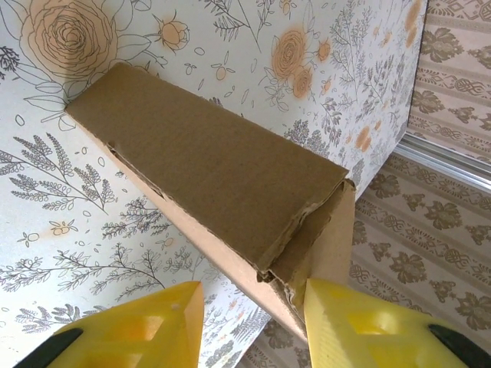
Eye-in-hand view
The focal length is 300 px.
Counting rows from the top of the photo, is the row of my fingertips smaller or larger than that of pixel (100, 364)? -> The row number is smaller for the fingertips.
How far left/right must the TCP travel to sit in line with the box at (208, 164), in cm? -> 1.6 centimeters left, roughly.
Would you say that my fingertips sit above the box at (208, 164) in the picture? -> No.
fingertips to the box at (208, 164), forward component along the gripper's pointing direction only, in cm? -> Still 2.6 centimeters.
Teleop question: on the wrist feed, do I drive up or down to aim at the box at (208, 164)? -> Up.
